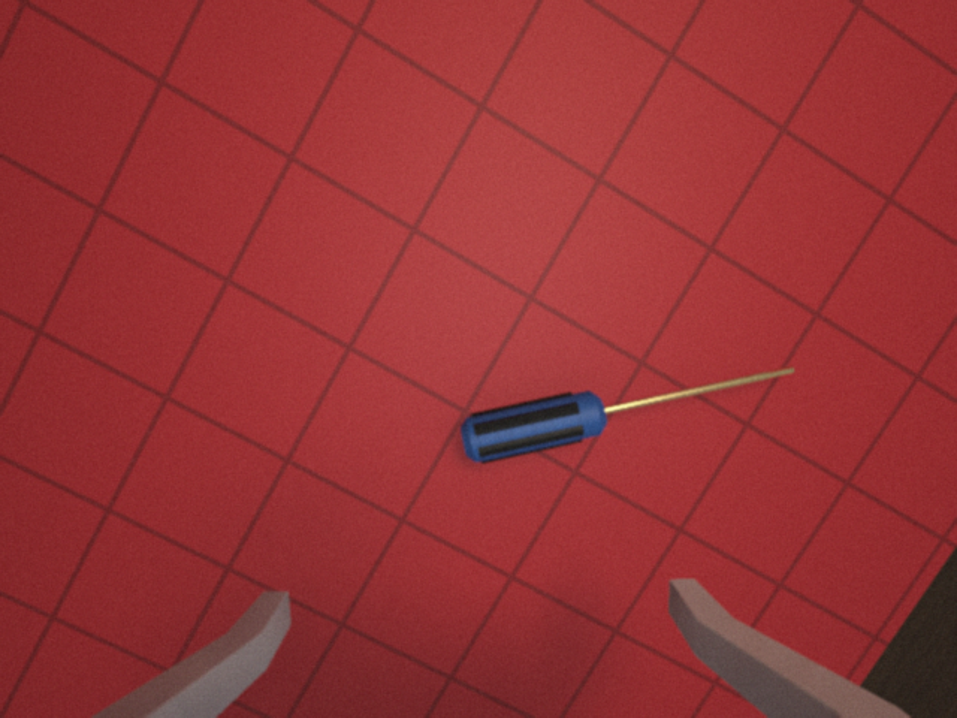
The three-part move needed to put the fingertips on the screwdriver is 3 centimetres to the right, 4 centimetres up and 6 centimetres forward.
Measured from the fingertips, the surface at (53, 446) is 18 centimetres away.
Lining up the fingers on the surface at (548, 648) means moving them 3 centimetres to the right and 7 centimetres down.
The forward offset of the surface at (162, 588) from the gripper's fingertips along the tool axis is 7 centimetres.
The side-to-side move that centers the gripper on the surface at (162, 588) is 13 centimetres to the left.
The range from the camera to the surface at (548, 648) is 22 centimetres.
